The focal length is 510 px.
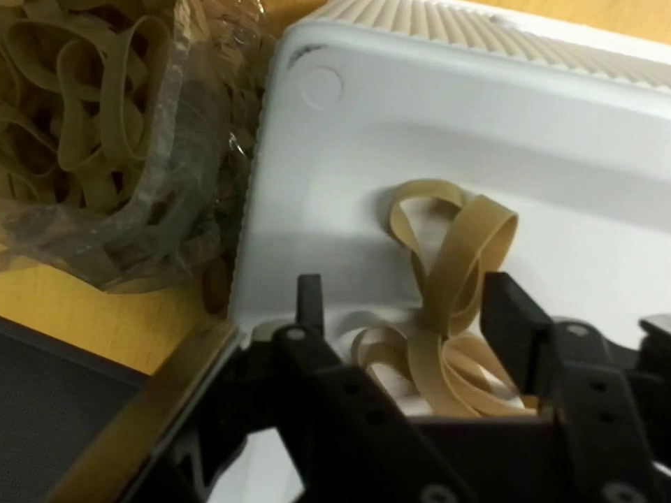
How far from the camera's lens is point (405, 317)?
207mm

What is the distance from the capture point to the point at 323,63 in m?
0.162

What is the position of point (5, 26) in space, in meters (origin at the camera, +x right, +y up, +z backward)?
(-0.129, 0.088, -0.195)

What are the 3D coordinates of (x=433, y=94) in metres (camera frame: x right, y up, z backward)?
(0.031, 0.050, -0.163)

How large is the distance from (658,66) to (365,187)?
0.127 meters

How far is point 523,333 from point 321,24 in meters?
0.109

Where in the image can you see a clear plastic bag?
(146, 223)

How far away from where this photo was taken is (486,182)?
0.176 m

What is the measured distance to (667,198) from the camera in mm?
171

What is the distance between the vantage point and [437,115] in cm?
16.6

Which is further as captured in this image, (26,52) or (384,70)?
(26,52)

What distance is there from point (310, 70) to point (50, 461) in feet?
1.359

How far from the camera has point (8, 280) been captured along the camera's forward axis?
0.442 m

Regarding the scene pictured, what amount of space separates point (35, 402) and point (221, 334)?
42.0 centimetres

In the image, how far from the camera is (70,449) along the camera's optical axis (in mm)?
427

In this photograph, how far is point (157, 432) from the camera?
8.8 centimetres

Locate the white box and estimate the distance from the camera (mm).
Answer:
(319, 181), 182 mm

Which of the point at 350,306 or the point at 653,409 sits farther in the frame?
the point at 350,306

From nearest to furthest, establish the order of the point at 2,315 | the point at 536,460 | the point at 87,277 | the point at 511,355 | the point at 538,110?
1. the point at 536,460
2. the point at 511,355
3. the point at 538,110
4. the point at 87,277
5. the point at 2,315
